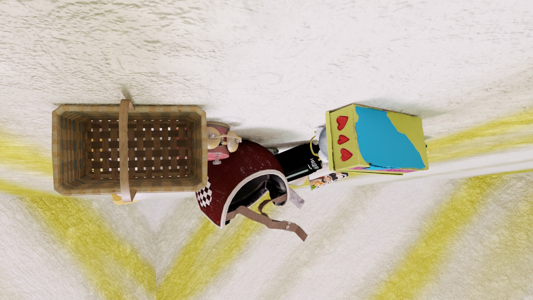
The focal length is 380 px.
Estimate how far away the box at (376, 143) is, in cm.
76.5
